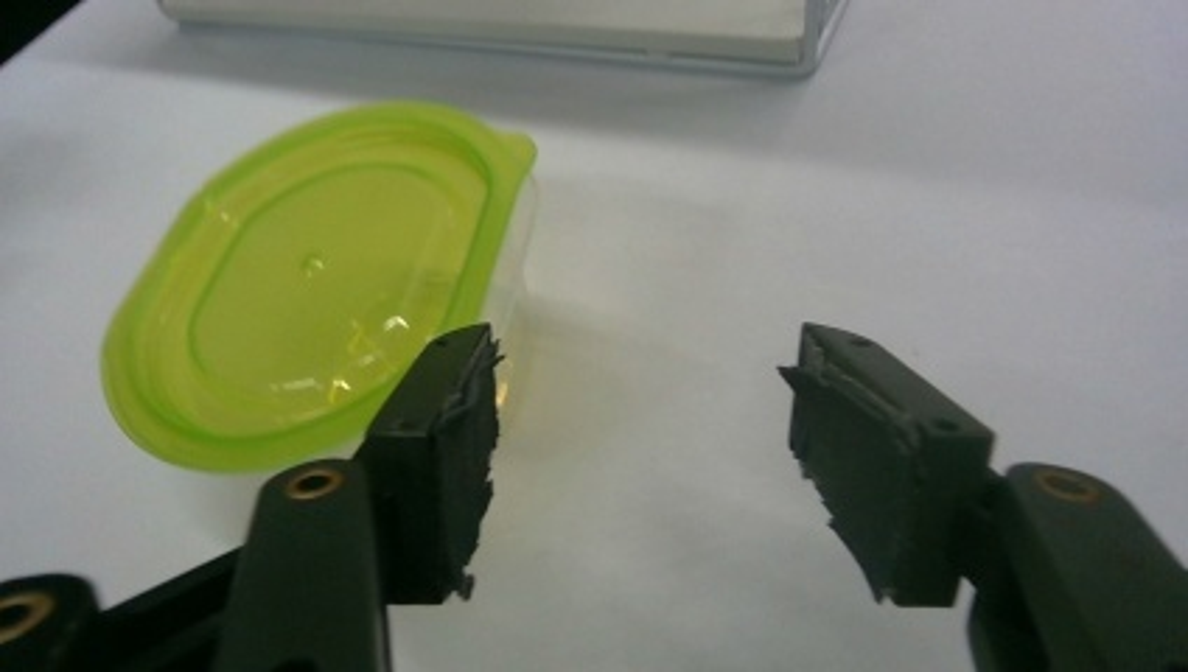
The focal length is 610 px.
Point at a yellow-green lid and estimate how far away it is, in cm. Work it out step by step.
Position in the image: (323, 259)
Endpoints: (146, 447), (475, 118)
Size in the image = sqrt((475 - 146)**2 + (447 - 118)**2) = 465 px
True size ~ 11.2 cm
Distance from the camera = focal length * true size / size in the image = 610 * 11.2 / 465 = 14.7 cm
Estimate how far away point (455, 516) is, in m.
0.08
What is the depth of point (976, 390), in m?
0.15
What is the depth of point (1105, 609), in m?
0.05
